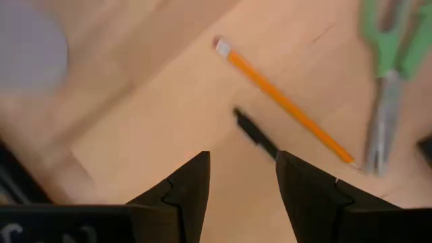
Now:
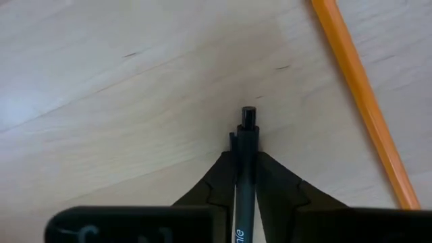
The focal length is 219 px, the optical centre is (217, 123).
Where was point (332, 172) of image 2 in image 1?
[268, 132]
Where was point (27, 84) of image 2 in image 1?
[131, 133]
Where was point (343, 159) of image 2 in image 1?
[270, 125]
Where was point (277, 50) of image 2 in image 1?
[225, 90]
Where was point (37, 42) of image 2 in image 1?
[134, 114]
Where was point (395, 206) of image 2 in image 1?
[305, 140]
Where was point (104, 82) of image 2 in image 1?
[162, 122]
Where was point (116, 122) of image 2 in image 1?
[169, 138]
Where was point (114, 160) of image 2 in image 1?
[171, 158]
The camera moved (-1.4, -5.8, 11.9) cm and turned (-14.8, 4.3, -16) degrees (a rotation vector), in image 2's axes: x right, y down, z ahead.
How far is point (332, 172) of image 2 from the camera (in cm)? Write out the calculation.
Match in image 1: (268, 132)
Lens distortion: small
With the camera's turn undone = (268, 132) rotated by (14.8, -4.3, 16) degrees = (255, 87)
Shift in y = 87 - 172 = -85 px
Pixels from centre = 87 - 123 = -36 px
Depth = (focal length * move down - pixels from centre * move ahead) / shift = (219 * (-5.8) - (-36) * 11.9) / (-85) = (-1270.2 - (-428.4)) / (-85) = -841.8 / (-85) = 9.9 cm
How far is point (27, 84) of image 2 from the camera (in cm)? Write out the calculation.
Match in image 1: (131, 133)
Lens distortion: small
With the camera's turn undone = (131, 133) rotated by (14.8, -4.3, 16) degrees = (117, 47)
Shift in x = 117 - 27 = 90 px
Pixels from centre = 117 - 217 = -100 px
Depth = (focal length * move right - pixels from centre * move ahead) / shift = (219 * (-1.4) - (-100) * 11.9) / 90 = (-306.6 - (-1190)) / 90 = 883.4 / 90 = 9.8 cm
